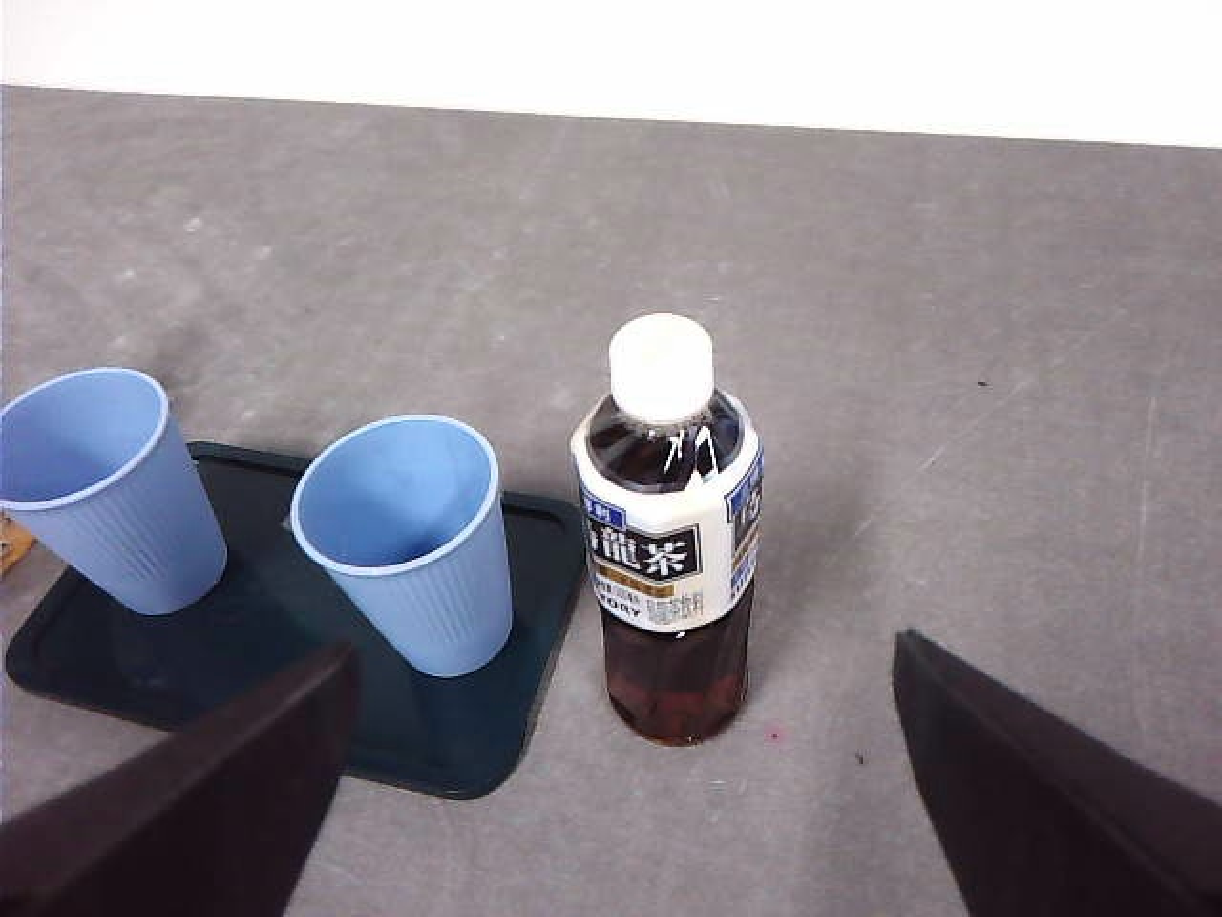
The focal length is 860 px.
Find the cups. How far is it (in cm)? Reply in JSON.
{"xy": [96, 488], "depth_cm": 35.6}
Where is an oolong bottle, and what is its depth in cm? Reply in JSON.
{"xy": [667, 554], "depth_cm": 27.3}
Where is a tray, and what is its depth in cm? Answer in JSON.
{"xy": [545, 575], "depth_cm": 43.6}
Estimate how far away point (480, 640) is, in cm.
38.6
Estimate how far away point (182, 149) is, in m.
0.734
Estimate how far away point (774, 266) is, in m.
0.593
